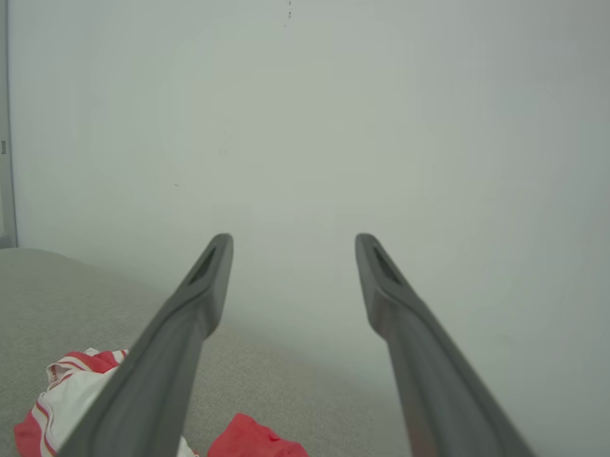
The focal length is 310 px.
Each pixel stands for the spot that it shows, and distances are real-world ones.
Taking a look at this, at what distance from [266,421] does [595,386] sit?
491 mm

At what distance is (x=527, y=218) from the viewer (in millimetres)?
452

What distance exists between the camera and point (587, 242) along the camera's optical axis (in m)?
0.433

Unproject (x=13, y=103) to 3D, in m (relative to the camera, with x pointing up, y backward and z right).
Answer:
(0.345, -0.785, -0.805)

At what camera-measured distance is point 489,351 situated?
1.630 ft

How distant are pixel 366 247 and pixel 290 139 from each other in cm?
47.9

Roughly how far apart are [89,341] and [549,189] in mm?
644

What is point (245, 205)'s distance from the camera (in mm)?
598

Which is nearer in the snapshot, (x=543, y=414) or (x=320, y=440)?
(x=320, y=440)

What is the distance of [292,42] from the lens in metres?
0.519

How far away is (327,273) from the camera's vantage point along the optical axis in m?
0.565

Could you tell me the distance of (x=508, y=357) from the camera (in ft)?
1.605

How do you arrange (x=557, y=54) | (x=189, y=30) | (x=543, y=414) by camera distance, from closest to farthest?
(x=557, y=54) → (x=543, y=414) → (x=189, y=30)

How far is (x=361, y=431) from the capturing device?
33.7cm

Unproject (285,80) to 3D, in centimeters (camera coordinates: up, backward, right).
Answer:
(25.7, -53.3, -3.4)

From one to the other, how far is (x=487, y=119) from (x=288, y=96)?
1.021ft

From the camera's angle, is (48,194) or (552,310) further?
(48,194)

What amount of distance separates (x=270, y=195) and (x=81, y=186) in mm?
525

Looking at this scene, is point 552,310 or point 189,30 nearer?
point 552,310

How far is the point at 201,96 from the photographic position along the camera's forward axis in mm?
591

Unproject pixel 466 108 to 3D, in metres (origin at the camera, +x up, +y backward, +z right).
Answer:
(0.176, -0.454, 0.234)

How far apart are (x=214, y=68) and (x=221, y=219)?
289 mm

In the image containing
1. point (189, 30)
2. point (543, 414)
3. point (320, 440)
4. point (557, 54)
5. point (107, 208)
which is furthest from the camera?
point (107, 208)
